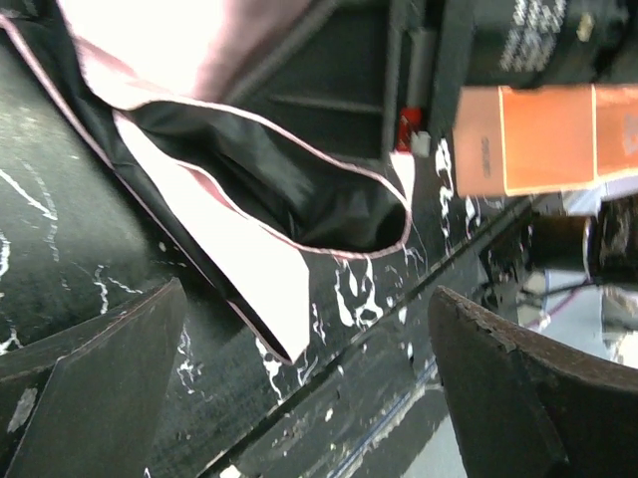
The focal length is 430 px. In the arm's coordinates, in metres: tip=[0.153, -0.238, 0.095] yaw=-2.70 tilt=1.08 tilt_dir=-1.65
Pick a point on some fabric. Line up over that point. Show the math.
Fabric: at (256, 201)
Spot straight below the gripper: (225, 283)
Gap right in the image ≈ 0.017 m
Gap up in the image ≈ 0.036 m
Image right, in the arm's axes = (cos(yaw), sin(yaw)) = (cos(-2.70), sin(-2.70)) = (-0.904, -0.427)
Image up, in the arm's axes = (-sin(yaw), cos(yaw)) = (0.427, -0.904)
Move = gap right × image right + gap up × image up = 0.017 × (-0.904, -0.427) + 0.036 × (0.427, -0.904) = (0.000, -0.040) m
Goal = tip + move = (0.153, -0.238) + (0.000, -0.040) = (0.153, -0.278) m
Distance to move = √(0.000² + (-0.040)²) = 0.040 m
Already lined up (within 0.02 m)? 0.040 ≥ 0.02, so no
